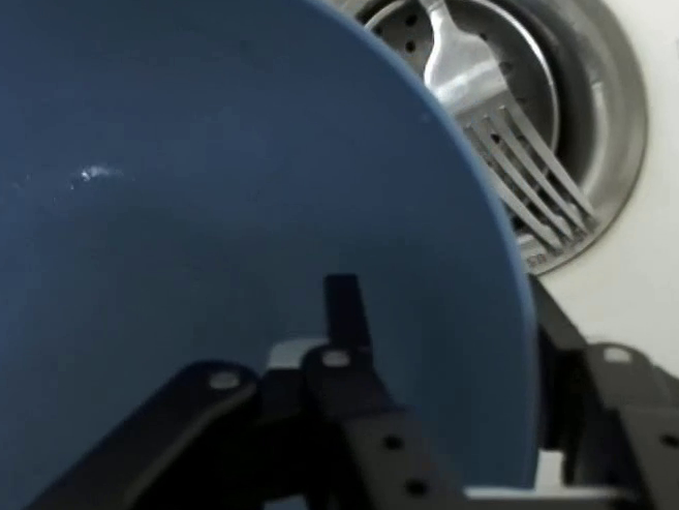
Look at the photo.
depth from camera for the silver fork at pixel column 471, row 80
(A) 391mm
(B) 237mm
B
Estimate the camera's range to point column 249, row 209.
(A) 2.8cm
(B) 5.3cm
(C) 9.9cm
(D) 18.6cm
D
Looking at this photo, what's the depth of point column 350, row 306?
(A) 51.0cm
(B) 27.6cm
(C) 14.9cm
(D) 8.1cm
C
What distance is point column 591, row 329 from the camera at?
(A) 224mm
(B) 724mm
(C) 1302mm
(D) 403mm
A
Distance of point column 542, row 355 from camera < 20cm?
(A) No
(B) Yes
B
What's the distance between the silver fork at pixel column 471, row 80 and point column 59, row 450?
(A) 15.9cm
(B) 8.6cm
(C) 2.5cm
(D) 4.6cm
A
